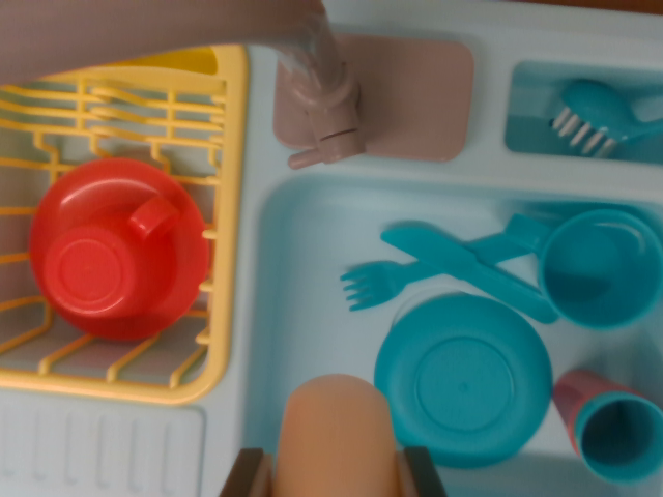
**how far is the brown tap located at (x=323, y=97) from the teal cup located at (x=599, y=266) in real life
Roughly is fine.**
197 millimeters

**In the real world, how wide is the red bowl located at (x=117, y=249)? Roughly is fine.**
98 millimeters

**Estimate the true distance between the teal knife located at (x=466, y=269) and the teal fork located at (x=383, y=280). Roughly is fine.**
46 millimeters

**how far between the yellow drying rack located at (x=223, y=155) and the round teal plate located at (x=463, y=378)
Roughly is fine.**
176 millimeters

